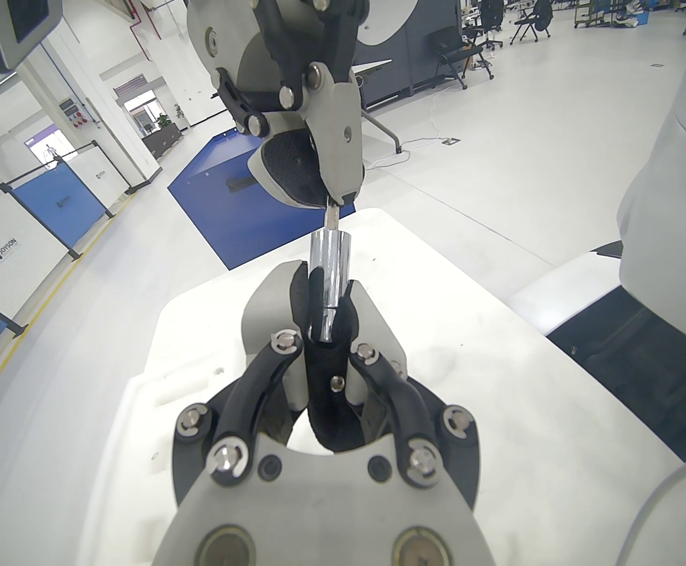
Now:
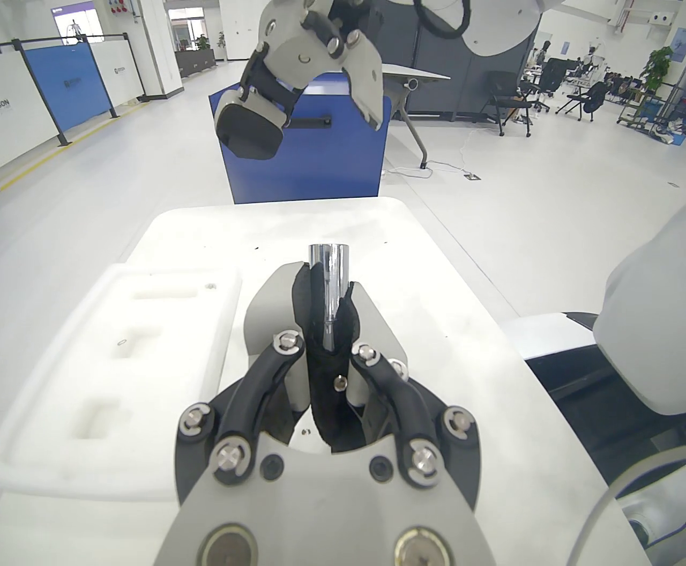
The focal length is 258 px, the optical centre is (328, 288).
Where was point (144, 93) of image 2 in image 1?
[130, 185]
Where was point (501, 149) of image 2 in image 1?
[470, 101]
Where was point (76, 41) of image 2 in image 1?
[55, 163]
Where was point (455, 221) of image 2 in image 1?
[449, 191]
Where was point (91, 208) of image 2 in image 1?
[117, 306]
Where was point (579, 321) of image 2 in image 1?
[613, 254]
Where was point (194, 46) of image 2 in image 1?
[157, 126]
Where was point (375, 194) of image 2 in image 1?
[352, 211]
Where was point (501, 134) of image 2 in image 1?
[464, 87]
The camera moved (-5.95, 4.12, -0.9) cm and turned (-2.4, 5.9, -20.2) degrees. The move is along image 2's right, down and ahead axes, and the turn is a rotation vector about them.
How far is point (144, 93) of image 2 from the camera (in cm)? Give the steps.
Match in image 1: (130, 185)
Lens distortion: too large to triangulate
Estimated depth ≈ 459.1 cm
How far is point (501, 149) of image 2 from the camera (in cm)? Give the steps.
Match in image 1: (470, 101)
Lens distortion: too large to triangulate
Estimated depth ≈ 290.9 cm
